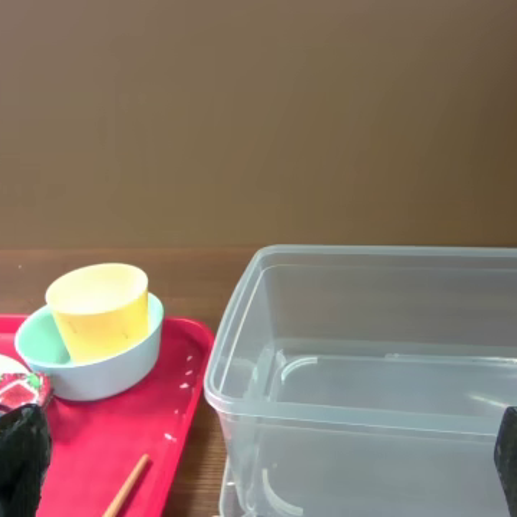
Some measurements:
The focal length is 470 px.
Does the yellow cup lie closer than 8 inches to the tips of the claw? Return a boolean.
False
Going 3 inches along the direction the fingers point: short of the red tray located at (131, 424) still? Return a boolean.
True
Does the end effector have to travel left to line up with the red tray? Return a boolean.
True
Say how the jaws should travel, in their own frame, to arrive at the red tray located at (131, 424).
4.2 inches to the left / 7.3 inches down / 7.4 inches forward
